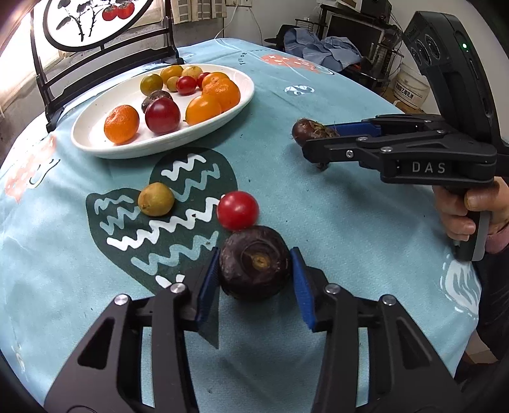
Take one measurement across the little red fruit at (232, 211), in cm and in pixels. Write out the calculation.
True span: about 2.8 cm
Endpoints: (217, 215), (258, 205)
Span in pixels = sqrt((258 - 217)^2 + (215 - 205)^2) = 42 px
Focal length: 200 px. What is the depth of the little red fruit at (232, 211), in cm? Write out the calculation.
Distance from the camera = focal length * true span / span in pixels = 200 * 2.8 / 42 = 13.3 cm
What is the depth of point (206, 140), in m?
0.196
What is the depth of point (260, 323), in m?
0.101
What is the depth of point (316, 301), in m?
0.073
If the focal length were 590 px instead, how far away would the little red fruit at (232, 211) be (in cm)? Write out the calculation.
Distance from the camera = focal length * true span / span in pixels = 590 * 2.8 / 42 = 39.3 cm
